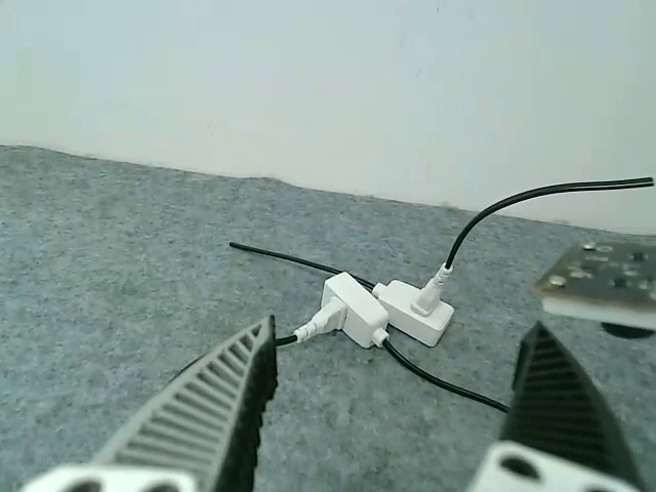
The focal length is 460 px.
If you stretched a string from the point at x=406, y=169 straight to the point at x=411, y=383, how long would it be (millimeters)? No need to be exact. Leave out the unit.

250

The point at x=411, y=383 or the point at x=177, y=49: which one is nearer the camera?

point at x=411, y=383

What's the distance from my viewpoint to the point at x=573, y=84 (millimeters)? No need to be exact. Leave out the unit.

410

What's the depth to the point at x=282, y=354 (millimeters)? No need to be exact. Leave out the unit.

296

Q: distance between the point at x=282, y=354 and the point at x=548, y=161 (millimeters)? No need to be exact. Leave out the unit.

328

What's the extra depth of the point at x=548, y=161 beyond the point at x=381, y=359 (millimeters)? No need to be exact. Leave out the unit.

156

